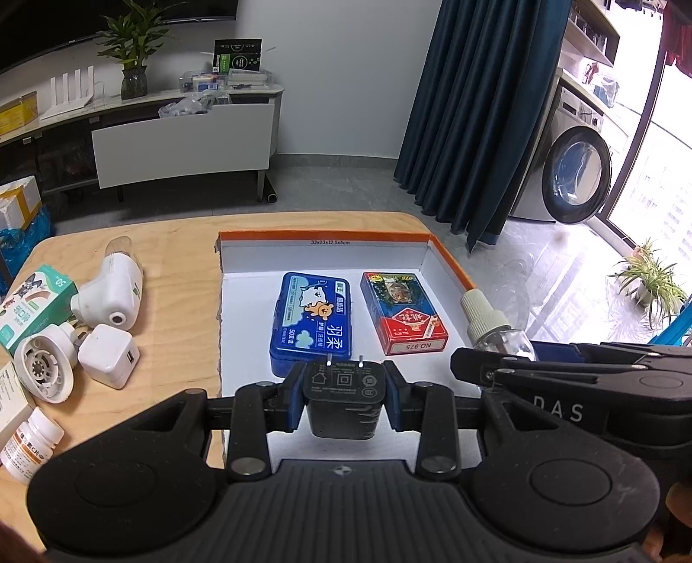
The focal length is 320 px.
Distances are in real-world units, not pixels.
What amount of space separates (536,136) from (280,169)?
3.784 feet

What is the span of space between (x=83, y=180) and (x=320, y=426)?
4.150ft

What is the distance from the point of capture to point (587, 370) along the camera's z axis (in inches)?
3.81

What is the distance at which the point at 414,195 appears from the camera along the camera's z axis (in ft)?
5.007

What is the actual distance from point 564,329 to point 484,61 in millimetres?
1065

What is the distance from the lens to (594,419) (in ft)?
0.225

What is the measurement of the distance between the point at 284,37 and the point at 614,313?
2.017 meters

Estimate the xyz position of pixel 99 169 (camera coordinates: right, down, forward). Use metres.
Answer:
(-0.785, -0.404, 0.750)

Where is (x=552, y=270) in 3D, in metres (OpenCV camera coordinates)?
(0.992, -0.122, 1.305)

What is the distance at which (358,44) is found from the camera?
1.149 metres

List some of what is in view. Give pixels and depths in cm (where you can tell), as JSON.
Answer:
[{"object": "black plug adapter", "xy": [344, 399], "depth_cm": 12.4}, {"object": "red card box", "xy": [402, 312], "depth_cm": 28.6}, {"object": "blue tin", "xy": [314, 323], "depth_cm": 24.0}, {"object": "wooden table", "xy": [173, 260], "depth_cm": 31.8}, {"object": "green-white carton", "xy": [30, 312]}, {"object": "small pill bottle", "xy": [28, 446]}]

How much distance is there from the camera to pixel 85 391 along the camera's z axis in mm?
186

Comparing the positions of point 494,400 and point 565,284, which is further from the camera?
point 565,284

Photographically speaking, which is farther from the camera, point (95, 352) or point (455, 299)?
point (455, 299)

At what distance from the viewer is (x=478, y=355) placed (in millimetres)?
157

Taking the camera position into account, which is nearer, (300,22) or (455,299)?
(455,299)

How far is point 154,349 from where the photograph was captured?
0.768 ft

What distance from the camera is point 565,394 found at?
82mm
